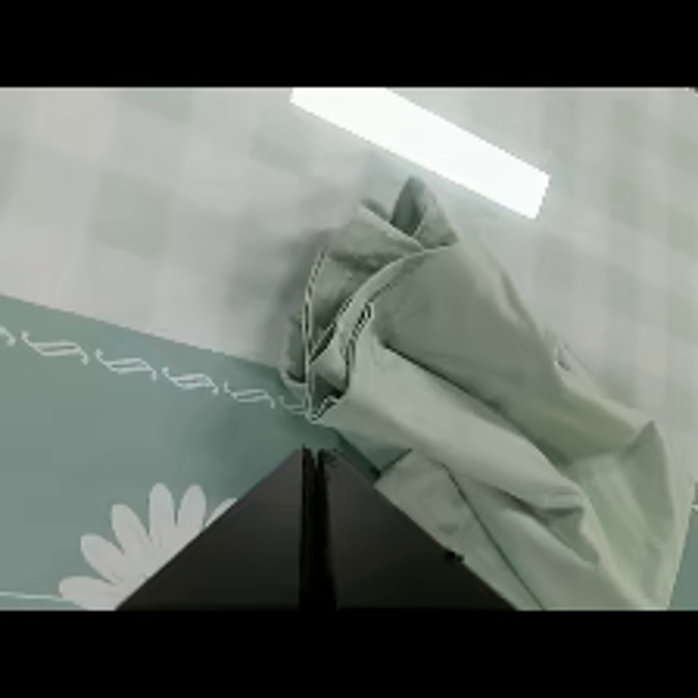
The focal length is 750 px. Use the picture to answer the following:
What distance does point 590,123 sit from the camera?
0.593m

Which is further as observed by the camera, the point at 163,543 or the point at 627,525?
the point at 627,525

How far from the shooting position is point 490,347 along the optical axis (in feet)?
1.421

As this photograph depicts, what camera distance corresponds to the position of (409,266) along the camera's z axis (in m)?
0.414

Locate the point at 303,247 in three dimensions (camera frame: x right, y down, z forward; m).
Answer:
(-0.012, -0.066, 0.433)

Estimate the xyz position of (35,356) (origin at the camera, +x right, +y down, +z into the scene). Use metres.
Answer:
(-0.134, -0.002, 0.345)

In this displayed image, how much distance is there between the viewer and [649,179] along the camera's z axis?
0.625m

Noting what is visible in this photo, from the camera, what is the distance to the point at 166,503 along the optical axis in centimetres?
36.7

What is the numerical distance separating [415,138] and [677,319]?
0.286 m

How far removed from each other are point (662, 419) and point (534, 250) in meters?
0.178

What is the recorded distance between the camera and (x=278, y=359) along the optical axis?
414mm

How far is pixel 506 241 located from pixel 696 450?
248mm

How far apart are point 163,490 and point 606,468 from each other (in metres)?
0.321

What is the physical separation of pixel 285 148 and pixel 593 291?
270mm

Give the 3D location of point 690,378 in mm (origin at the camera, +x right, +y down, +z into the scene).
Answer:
(300, 14, 616)

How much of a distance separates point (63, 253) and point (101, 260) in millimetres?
18

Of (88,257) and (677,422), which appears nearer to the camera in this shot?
(88,257)

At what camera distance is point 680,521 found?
0.542 m

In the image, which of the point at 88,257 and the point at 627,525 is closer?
the point at 88,257

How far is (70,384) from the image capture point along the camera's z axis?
35.2 cm

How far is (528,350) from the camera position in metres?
0.432
